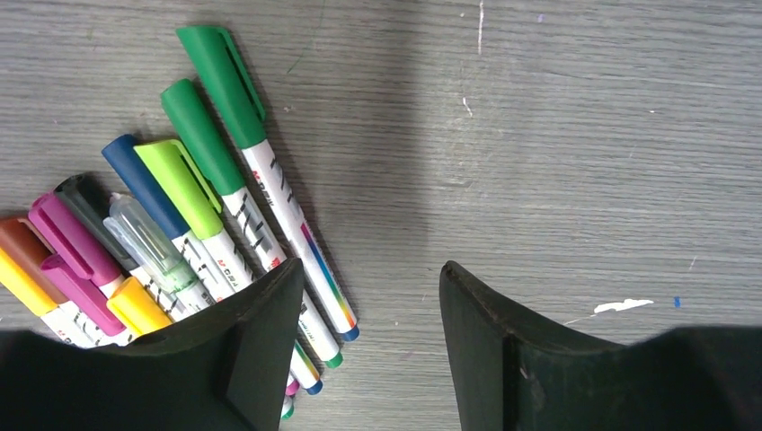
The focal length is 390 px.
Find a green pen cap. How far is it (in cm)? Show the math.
Location: (183, 108)
Opposite edges: (172, 85), (230, 193)
Span in pixels = √((230 − 172)² + (193 − 85)²) = 123 px
Physical span ≈ 4.1 cm
Distance = focal length × physical span ÷ span in pixels = 390 × 4.1 ÷ 123 = 13.0 cm
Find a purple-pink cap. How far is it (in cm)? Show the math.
Location: (57, 224)
Opposite edges: (35, 201), (109, 282)
Span in pixels = √((109 − 35)² + (282 − 201)²) = 110 px
Physical span ≈ 4.0 cm
Distance = focal length × physical span ÷ span in pixels = 390 × 4.0 ÷ 110 = 14.2 cm
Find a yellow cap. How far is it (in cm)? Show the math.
Location: (130, 304)
Opposite edges: (123, 323), (151, 299)
Span in pixels = √((151 − 123)² + (323 − 299)²) = 37 px
Physical span ≈ 1.6 cm
Distance = focal length × physical span ÷ span in pixels = 390 × 1.6 ÷ 37 = 16.9 cm
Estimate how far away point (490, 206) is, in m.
0.164
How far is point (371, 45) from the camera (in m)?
0.135
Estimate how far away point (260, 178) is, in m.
0.144
